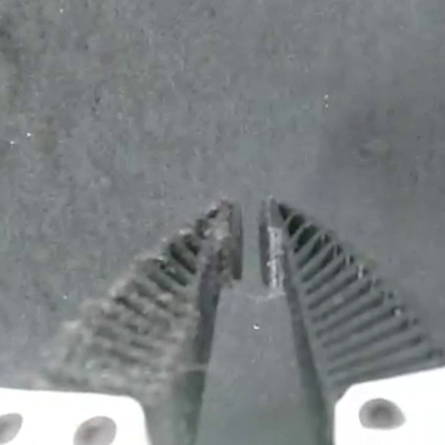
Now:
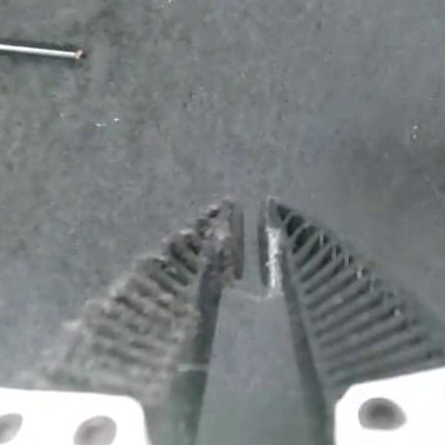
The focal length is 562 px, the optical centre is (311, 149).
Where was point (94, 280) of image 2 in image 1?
[32, 293]
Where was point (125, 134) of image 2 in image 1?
[40, 147]
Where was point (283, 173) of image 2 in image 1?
[202, 161]
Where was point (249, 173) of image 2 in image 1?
[169, 166]
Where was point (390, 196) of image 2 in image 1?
[313, 168]
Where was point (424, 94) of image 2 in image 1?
[330, 63]
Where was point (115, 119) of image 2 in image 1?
[27, 134]
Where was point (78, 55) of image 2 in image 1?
out of view
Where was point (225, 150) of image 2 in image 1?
[141, 148]
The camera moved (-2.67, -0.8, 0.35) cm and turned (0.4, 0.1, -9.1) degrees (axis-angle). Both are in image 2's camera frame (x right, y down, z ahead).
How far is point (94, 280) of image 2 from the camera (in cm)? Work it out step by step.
Match in image 1: (32, 293)
Lens distortion: small
Without the rotation = (32, 293) rotated by (-0.4, -0.1, 9.1) degrees = (11, 251)
Shift in x = 11 - 94 = -83 px
Pixels from centre = 11 - 311 = -300 px
Depth = (focal length * move right - pixels from centre * move ahead) / shift = (562 * (-2.67) - (-300) * 0.35) / (-83) = (-1500.54 - (-105)) / (-83) = -1395.54 / (-83) = 16.8 cm
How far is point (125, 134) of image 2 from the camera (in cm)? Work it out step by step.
Match in image 1: (40, 147)
Lens distortion: small
Without the rotation = (40, 147) rotated by (-0.4, -0.1, 9.1) degrees = (42, 108)
Shift in x = 42 - 125 = -83 px
Pixels from centre = 42 - 311 = -269 px
Depth = (focal length * move right - pixels from centre * move ahead) / shift = (562 * (-2.67) - (-269) * 0.35) / (-83) = (-1500.54 - (-94.15)) / (-83) = -1406.39 / (-83) = 16.9 cm
